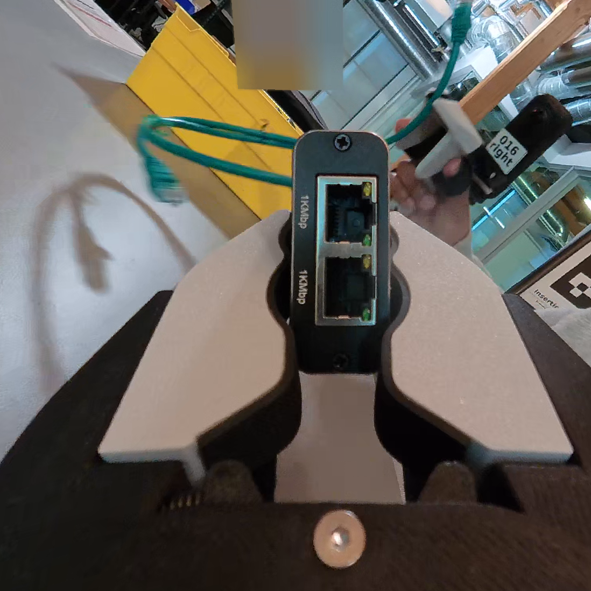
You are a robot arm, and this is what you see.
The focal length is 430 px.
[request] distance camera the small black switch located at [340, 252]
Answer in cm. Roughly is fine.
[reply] 9 centimeters
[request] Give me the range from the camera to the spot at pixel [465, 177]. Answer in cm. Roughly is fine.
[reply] 36 centimeters
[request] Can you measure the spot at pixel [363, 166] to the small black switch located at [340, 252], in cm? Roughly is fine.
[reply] 2 centimeters
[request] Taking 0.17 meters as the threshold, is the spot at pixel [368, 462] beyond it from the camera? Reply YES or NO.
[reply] YES
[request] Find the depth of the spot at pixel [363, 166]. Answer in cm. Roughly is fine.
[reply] 9 centimeters
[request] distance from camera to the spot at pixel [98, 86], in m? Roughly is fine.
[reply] 0.40 meters
